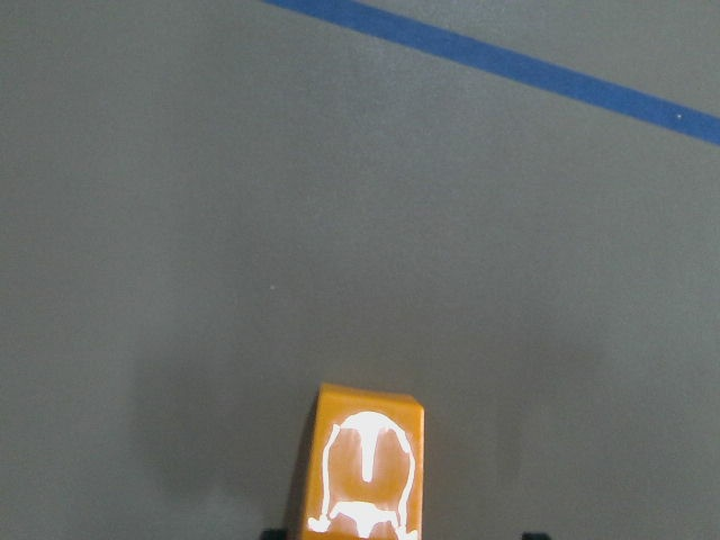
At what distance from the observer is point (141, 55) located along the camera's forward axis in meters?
0.172

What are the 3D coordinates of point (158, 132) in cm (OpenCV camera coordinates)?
(-6.7, -4.5, 17.1)

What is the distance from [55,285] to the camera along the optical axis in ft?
0.542

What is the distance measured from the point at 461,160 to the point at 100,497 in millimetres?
160

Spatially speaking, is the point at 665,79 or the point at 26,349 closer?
the point at 26,349

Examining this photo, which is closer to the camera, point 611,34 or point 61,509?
point 61,509

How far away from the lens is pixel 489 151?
0.181 metres

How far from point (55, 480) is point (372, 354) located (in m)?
0.106

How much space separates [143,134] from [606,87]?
16.2 centimetres

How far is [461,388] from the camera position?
0.572ft

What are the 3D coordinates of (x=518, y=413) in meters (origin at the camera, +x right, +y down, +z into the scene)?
(0.053, 0.049, 0.176)

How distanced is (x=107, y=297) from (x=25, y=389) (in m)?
0.038

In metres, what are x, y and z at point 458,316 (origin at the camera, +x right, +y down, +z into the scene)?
(0.033, 0.016, 0.176)

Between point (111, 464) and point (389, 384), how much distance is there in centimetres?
9.1

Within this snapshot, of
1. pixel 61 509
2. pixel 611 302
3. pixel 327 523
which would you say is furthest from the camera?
pixel 611 302

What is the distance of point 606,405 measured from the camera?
178mm

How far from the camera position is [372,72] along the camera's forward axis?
179mm

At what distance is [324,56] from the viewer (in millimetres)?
178

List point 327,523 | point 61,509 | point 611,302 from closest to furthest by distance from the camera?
point 327,523 < point 61,509 < point 611,302

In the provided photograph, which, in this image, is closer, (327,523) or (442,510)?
(327,523)

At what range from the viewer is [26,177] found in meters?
0.167

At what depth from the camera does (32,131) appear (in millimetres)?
168

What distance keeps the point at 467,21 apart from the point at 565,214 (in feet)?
0.249
